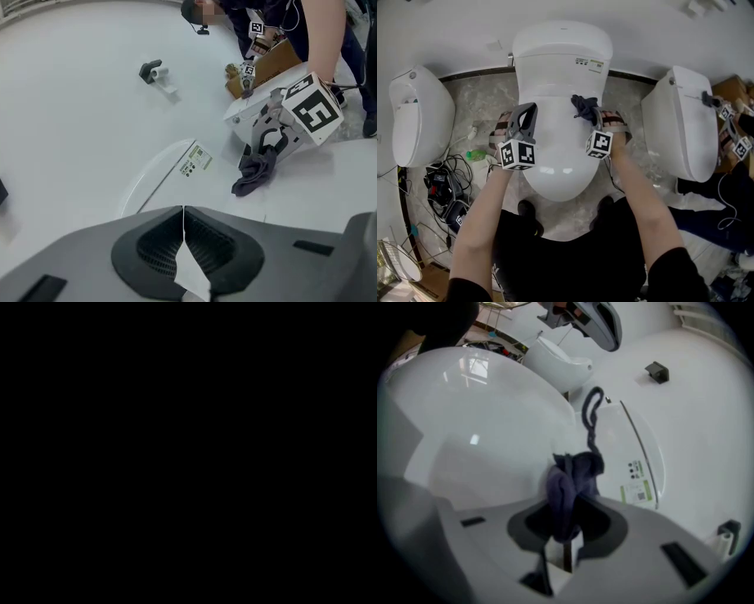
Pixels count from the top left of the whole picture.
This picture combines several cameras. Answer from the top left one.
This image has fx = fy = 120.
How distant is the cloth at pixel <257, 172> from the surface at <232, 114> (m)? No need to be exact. 0.63
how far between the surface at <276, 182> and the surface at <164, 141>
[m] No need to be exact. 0.59
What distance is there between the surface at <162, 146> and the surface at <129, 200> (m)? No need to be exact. 0.45
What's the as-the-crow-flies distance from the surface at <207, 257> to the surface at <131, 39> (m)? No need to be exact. 1.29
